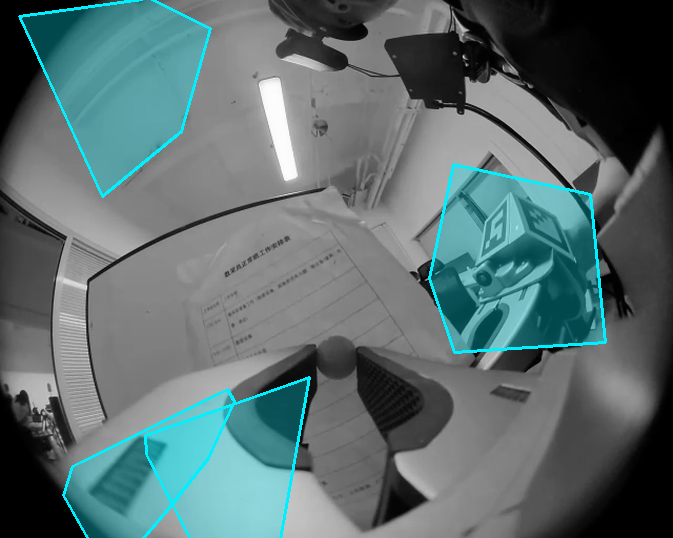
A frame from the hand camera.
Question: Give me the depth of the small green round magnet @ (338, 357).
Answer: Roughly 10.3 centimeters from the viewpoint.

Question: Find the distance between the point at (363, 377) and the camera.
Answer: Roughly 9.8 centimeters.

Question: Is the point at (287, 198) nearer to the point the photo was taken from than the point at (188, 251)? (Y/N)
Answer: N.

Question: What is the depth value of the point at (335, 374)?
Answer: 10.3 centimeters.

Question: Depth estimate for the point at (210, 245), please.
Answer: That's 41.5 centimeters.

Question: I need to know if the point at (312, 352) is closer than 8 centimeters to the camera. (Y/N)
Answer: N.

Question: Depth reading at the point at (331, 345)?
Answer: Around 10.6 centimeters.

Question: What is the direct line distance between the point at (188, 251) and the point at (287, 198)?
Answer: Somewhere around 38.5 centimeters.

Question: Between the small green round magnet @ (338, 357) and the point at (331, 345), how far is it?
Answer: Approximately 1.0 centimeters.

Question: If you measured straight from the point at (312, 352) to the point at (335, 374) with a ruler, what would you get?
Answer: That's roughly 2.7 centimeters.

